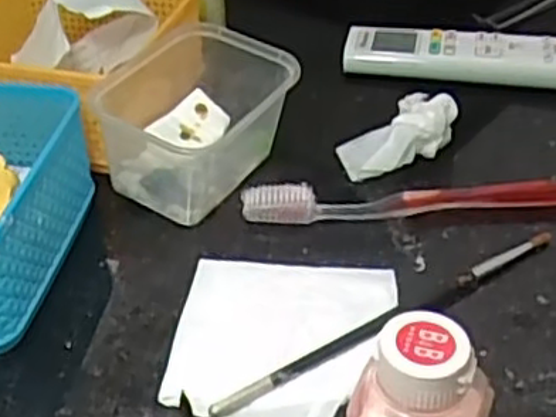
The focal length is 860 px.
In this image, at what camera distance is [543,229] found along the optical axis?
435mm

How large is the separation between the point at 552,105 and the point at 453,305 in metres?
0.213

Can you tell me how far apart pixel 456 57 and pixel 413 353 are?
34.0 centimetres

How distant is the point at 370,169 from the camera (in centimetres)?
46.2

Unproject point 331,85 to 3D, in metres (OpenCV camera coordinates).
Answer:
(0.035, -0.081, 0.568)

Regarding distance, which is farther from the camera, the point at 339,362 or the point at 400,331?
the point at 339,362

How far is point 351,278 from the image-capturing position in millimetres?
406

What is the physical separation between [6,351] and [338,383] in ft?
0.476

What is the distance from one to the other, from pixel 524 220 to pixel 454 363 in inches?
7.38

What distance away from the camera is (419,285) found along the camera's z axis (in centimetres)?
40.1

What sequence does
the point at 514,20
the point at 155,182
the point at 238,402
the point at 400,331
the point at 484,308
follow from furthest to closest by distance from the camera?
the point at 514,20 → the point at 155,182 → the point at 484,308 → the point at 238,402 → the point at 400,331

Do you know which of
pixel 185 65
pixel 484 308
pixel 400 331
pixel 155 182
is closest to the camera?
pixel 400 331

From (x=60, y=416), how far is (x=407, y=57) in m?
0.341

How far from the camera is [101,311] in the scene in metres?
0.390

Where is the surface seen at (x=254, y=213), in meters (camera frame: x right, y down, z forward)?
(-0.012, 0.002, 0.437)

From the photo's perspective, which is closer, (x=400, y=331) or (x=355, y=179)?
(x=400, y=331)

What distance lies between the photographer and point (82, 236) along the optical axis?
1.443 ft

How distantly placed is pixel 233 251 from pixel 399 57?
226mm

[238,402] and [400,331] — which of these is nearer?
[400,331]

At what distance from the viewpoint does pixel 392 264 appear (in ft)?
1.356

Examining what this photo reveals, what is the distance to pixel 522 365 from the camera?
1.205 feet

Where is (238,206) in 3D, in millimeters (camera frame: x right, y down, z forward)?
(-20, -1, 444)

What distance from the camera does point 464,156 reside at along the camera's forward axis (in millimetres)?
480
